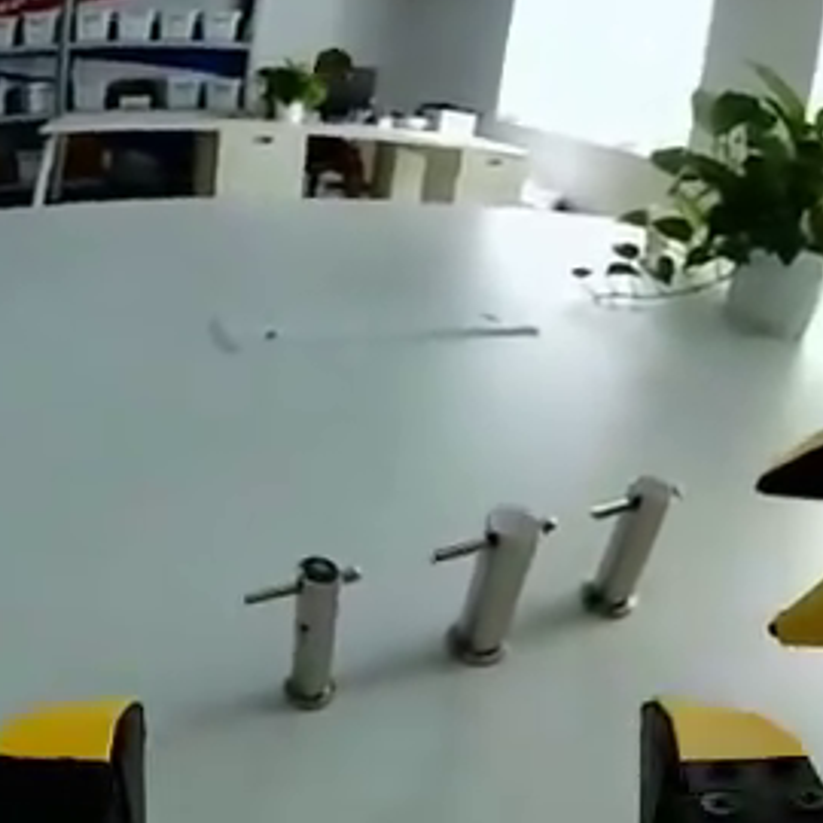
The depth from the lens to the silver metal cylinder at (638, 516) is 25.6 centimeters.
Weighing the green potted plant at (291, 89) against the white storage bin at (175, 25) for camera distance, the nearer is the green potted plant.
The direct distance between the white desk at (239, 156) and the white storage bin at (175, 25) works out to 257.4 centimeters.
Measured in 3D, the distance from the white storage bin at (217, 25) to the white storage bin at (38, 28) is 141.8 centimeters.
